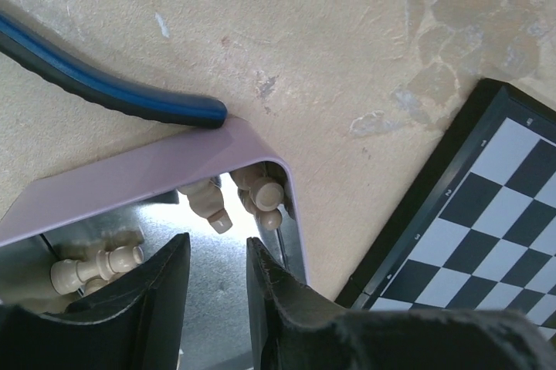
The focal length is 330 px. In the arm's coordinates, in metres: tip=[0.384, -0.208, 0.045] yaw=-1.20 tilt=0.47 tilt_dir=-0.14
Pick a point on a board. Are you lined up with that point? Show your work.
Board: at (462, 252)
Going straight down, the gripper lands at: (212, 225)
Gap right in the picture ≈ 0.168 m
Gap up in the picture ≈ -0.044 m
Picture right, in the arm's axes = (cos(yaw), sin(yaw)) = (cos(-1.20), sin(-1.20)) = (0.362, -0.932)
Picture up, in the arm's axes = (-sin(yaw), cos(yaw)) = (0.932, 0.362)
Move = gap right × picture right + gap up × picture up = 0.168 × (0.362, -0.932) + (-0.044) × (0.932, 0.362) = (0.020, -0.173) m
Goal = tip + move = (0.384, -0.208) + (0.020, -0.173) = (0.404, -0.381) m
Distance to move = √(0.020² + (-0.173)²) = 0.174 m
Lined up (within 0.02 m)? 0.174 ≥ 0.02, so no
